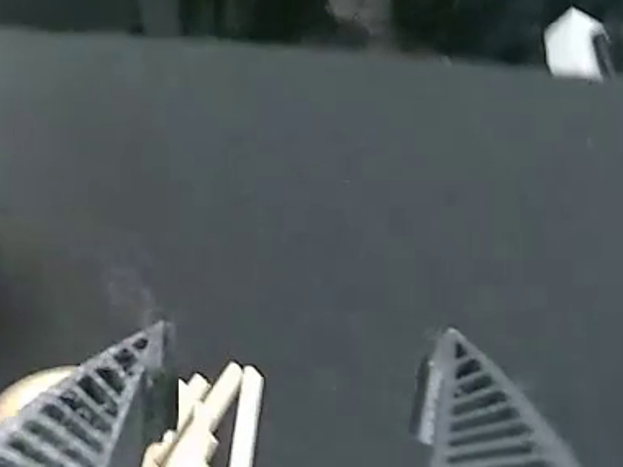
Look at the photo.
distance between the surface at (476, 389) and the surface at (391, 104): 30.9 cm
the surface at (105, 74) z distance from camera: 41.7 cm
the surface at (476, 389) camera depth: 11.4 cm
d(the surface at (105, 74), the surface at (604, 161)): 26.9 cm
